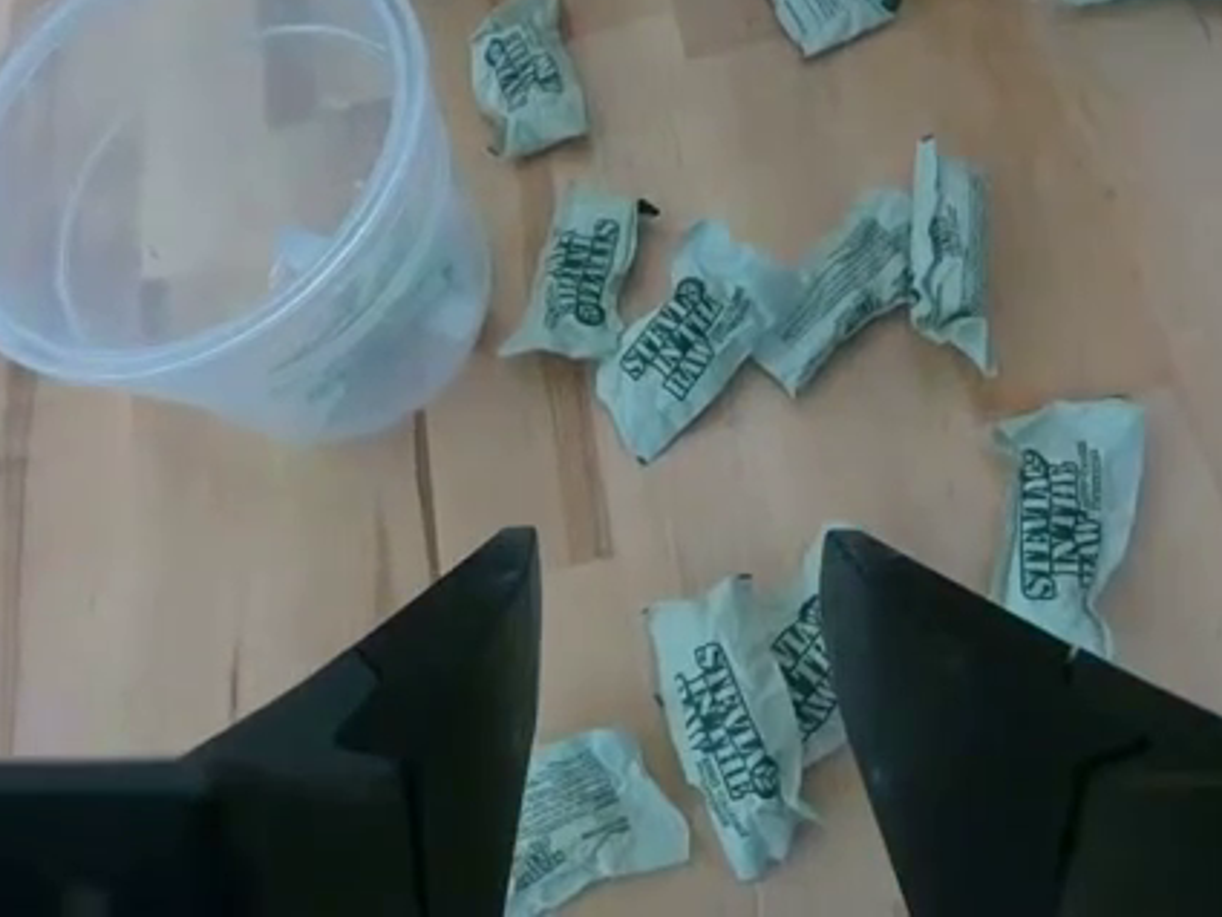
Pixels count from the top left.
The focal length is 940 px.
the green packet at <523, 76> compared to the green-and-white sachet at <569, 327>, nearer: the green-and-white sachet
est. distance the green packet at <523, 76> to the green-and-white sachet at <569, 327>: 8.5 cm
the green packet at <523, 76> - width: 2.9 cm
